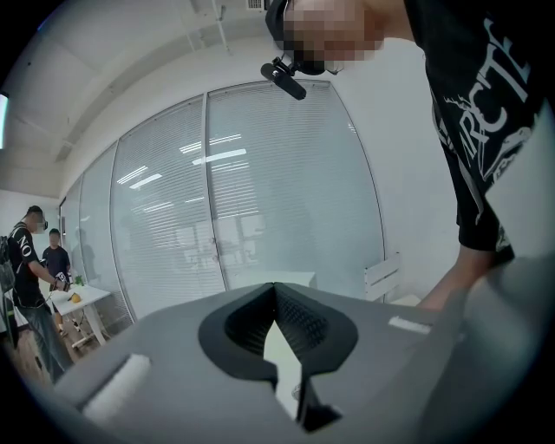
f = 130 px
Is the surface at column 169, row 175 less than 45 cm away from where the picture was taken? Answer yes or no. no
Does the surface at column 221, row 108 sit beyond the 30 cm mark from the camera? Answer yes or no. yes
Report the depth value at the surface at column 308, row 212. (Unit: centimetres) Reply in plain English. In camera coordinates, the surface at column 308, row 212 has a depth of 77.1 cm.
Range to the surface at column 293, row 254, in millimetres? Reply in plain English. In camera coordinates, the surface at column 293, row 254 has a depth of 758 mm.
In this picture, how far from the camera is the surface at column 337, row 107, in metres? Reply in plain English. The surface at column 337, row 107 lies at roughly 0.813 m from the camera.
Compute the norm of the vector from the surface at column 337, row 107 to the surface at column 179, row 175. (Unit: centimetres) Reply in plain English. Taking depth into account, the surface at column 337, row 107 and the surface at column 179, row 175 are 131.9 cm apart.
